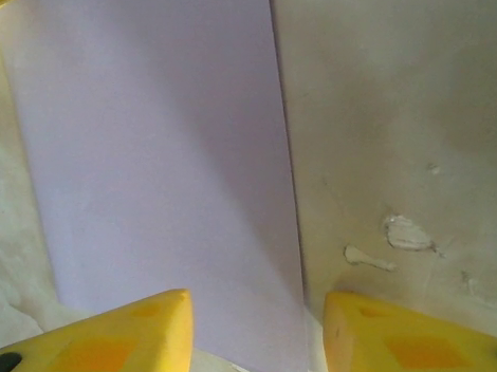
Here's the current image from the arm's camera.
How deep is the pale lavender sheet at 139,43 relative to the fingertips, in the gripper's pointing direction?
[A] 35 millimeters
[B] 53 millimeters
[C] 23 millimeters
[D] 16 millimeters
A
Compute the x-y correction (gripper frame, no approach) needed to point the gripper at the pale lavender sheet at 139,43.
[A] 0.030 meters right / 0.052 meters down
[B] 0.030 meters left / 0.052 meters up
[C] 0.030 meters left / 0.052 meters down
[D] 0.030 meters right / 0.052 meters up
B
